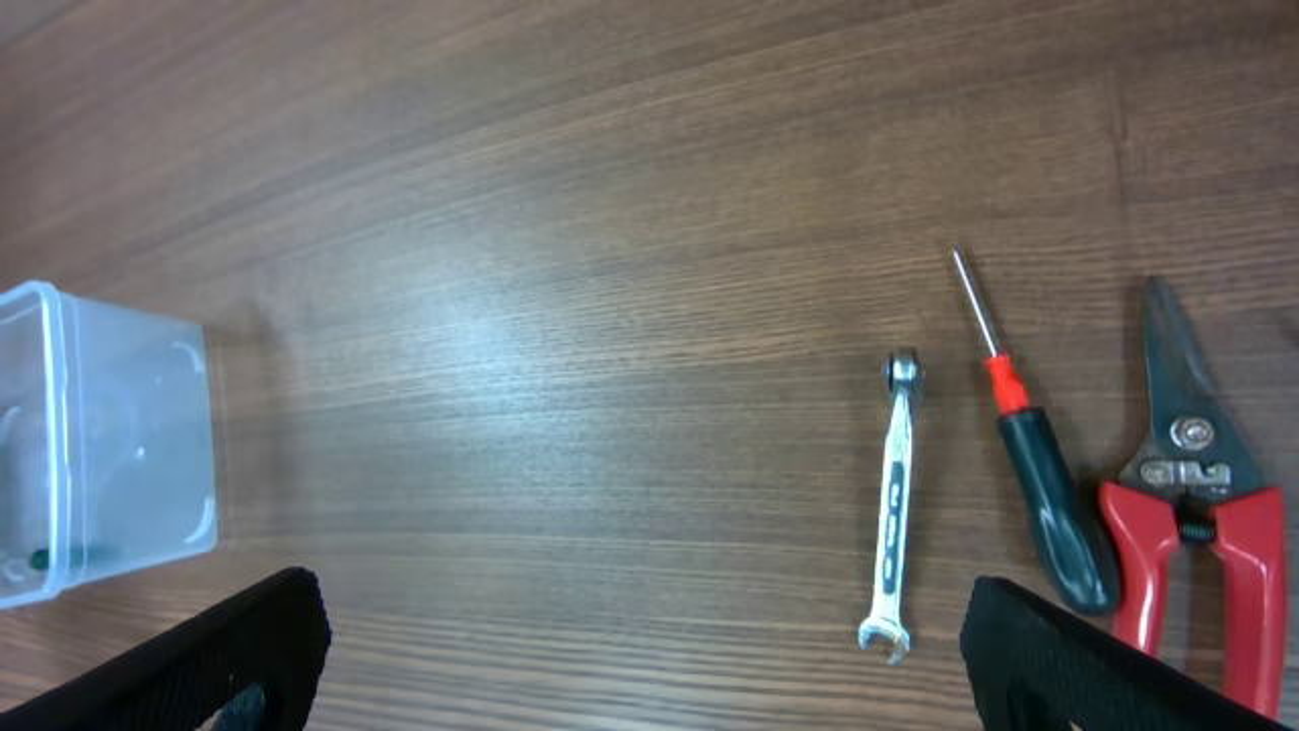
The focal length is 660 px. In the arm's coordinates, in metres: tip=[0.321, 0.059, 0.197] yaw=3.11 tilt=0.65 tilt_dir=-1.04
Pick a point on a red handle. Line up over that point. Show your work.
Red handle: at (1251, 520)
Where the gripper would land: (823, 491)
Gap right in the image ≈ 0.144 m
Gap up in the image ≈ -0.003 m
Image right, in the arm's axes = (cos(yaw), sin(yaw)) = (cos(3.11), sin(3.11)) = (-1.000, 0.032)
Image up, in the arm's axes = (-sin(yaw), cos(yaw)) = (-0.032, -1.000)
Move = gap right × image right + gap up × image up = 0.144 × (-1.000, 0.032) + (-0.003) × (-0.032, -1.000) = (-0.144, 0.008) m
Target = tip + move = (0.321, 0.059) + (-0.144, 0.008) = (0.177, 0.067) m
Distance to move = √((-0.144)² + 0.008²) = 0.144 m
Lined up before the move (within 0.02 m)? 0.144 ≥ 0.02, so no
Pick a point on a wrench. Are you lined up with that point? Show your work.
Wrench: at (904, 372)
Where the gripper would land: (823, 491)
Gap right in the image ≈ 0.035 m
Gap up in the image ≈ 0.048 m
Image right, in the arm's axes = (cos(yaw), sin(yaw)) = (cos(3.11), sin(3.11)) = (-1.000, 0.032)
Image up, in the arm's axes = (-sin(yaw), cos(yaw)) = (-0.032, -1.000)
Move = gap right × image right + gap up × image up = 0.035 × (-1.000, 0.032) + 0.048 × (-0.032, -1.000) = (-0.037, -0.047) m
Target = tip + move = (0.321, 0.059) + (-0.037, -0.047) = (0.284, 0.012) m
Distance to move = √((-0.037)² + (-0.047)²) = 0.060 m
Lined up (within 0.02 m)? 0.060 ≥ 0.02, so no
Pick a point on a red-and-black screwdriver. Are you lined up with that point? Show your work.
Red-and-black screwdriver: at (1076, 551)
Where the gripper would land: (823, 491)
Gap right in the image ≈ 0.092 m
Gap up in the image ≈ -0.017 m
Image right, in the arm's axes = (cos(yaw), sin(yaw)) = (cos(3.11), sin(3.11)) = (-1.000, 0.032)
Image up, in the arm's axes = (-sin(yaw), cos(yaw)) = (-0.032, -1.000)
Move = gap right × image right + gap up × image up = 0.092 × (-1.000, 0.032) + (-0.017) × (-0.032, -1.000) = (-0.091, 0.020) m
Target = tip + move = (0.321, 0.059) + (-0.091, 0.020) = (0.230, 0.079) m
Distance to move = √((-0.091)² + 0.020²) = 0.093 m
Lined up (within 0.02 m)? 0.093 ≥ 0.02, so no
